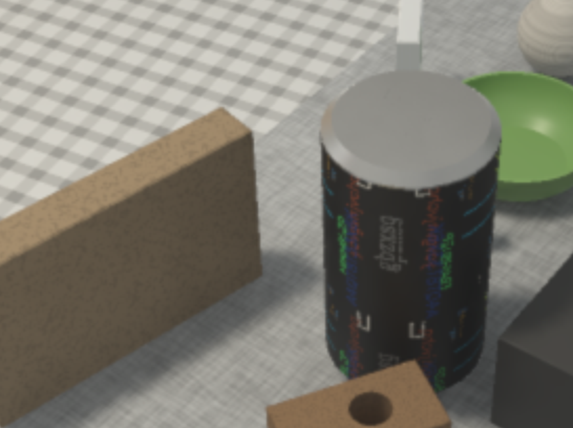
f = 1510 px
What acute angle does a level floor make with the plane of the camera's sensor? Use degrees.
~47 degrees.

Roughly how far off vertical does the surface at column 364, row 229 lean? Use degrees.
~0 degrees.

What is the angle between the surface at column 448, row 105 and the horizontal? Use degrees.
~0 degrees.

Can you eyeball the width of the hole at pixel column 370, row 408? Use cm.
~1.7 cm.

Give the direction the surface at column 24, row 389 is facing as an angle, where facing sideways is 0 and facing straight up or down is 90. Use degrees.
~0 degrees.

